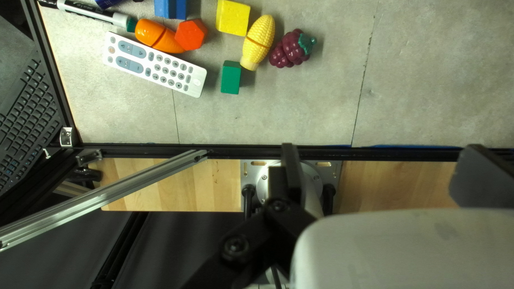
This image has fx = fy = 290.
Q: Sliding the remote away from the yellow block @ (233,12)? Push it right or left, as the camera sees it?
A. right B. left
A: B.
Q: Seen from the camera, does reaching the remote from its left put the hand between the yellow block @ (233,12) and the remote?
A. yes B. no
A: B.
Q: If the items were numbered upward starting from the bottom of the picture, which of the yellow block @ (233,12) or the remote gets the larger number?
A. the remote B. the yellow block
A: B.
